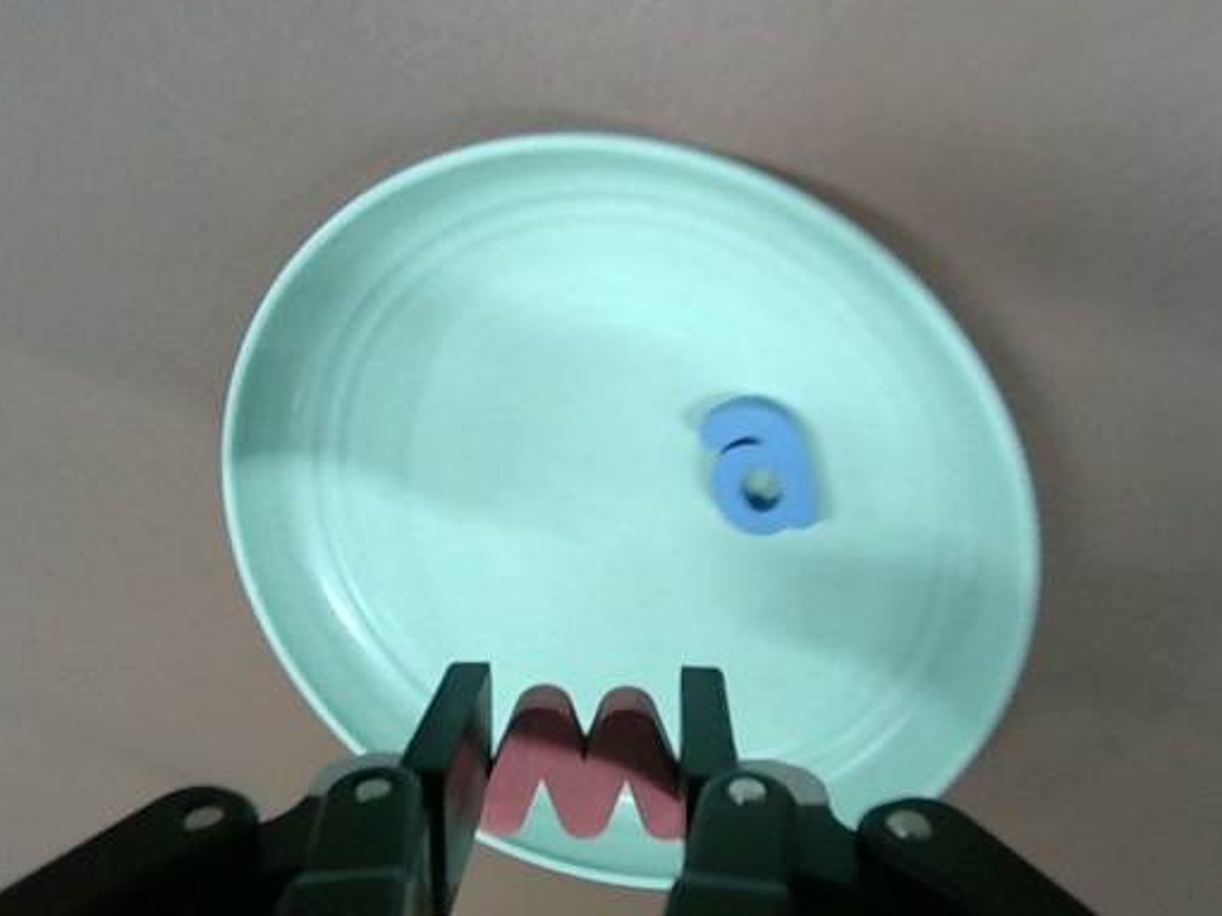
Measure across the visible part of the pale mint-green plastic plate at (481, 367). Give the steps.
Real span ≈ 19.2 cm
Edges: (227, 405), (1035, 521)
Apparent span = √((1035 - 227)² + (521 - 405)²) = 816 px
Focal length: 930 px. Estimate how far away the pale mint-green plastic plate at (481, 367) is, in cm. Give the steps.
Distance from the camera = focal length · real span / apparent span = 930 · 19.2 / 816 = 21.9 cm
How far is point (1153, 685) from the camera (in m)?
0.23
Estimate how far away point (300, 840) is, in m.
0.11
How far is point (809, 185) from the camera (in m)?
0.21
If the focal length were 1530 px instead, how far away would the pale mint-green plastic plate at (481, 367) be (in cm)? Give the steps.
Distance from the camera = focal length · real span / apparent span = 1530 · 19.2 / 816 = 36.0 cm
